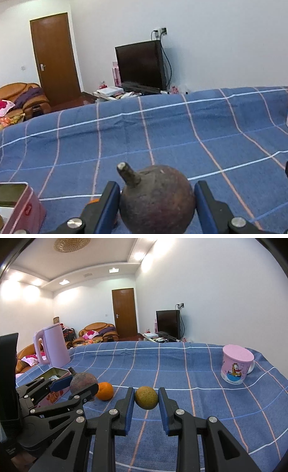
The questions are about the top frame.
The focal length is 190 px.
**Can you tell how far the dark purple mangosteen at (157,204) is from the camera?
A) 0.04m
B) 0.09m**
B

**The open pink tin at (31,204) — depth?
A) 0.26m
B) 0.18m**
B

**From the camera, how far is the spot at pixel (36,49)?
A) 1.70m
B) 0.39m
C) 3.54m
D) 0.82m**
C

